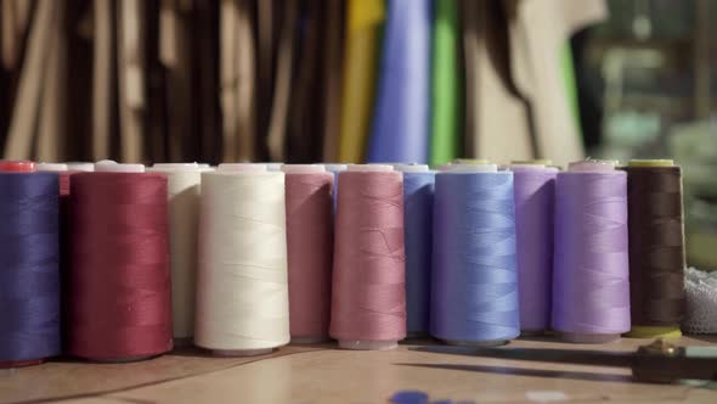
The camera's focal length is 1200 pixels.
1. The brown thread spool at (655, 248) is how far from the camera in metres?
0.77 m
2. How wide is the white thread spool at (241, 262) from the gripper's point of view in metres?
0.05 m
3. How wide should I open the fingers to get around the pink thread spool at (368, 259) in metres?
0.04 m
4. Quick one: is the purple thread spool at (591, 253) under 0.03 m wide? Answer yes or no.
no
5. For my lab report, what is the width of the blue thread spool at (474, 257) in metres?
0.05 m
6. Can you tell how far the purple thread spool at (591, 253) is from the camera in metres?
0.76 m
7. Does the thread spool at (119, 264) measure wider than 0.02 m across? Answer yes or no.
yes
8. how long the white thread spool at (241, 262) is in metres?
0.11 m
